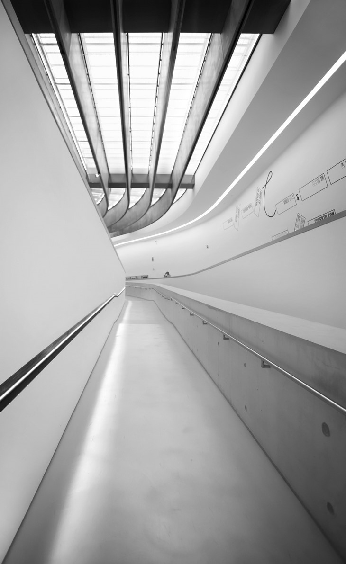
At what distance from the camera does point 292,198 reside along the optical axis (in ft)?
18.0

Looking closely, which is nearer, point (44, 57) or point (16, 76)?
point (16, 76)

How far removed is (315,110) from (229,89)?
1.58m

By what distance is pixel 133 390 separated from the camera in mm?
3031

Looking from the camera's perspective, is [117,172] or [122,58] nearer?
[122,58]

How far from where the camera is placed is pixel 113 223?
14.7m

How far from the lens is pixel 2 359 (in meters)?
1.26

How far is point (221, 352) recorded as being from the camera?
301cm

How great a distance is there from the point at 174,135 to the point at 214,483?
7.01 meters

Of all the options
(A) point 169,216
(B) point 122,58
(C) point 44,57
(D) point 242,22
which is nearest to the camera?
(D) point 242,22

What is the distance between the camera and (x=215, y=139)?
6.71 meters

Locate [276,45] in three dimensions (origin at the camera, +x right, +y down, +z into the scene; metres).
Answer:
(1.21, -2.76, 3.54)

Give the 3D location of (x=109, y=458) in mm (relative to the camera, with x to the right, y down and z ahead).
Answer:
(-401, 1120, 1927)

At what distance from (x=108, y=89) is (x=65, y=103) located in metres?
1.07

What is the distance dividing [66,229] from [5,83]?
111 cm

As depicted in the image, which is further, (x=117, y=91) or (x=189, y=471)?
(x=117, y=91)

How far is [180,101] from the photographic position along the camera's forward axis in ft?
18.7

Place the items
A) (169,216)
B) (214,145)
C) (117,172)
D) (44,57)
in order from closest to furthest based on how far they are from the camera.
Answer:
(44,57) < (214,145) < (117,172) < (169,216)

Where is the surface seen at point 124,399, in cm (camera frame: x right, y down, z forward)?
(-45, 109, 282)

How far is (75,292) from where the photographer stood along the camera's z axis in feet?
8.66

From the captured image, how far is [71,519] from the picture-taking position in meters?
1.42

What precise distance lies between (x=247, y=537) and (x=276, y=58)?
445 centimetres

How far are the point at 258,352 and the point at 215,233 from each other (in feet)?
31.6
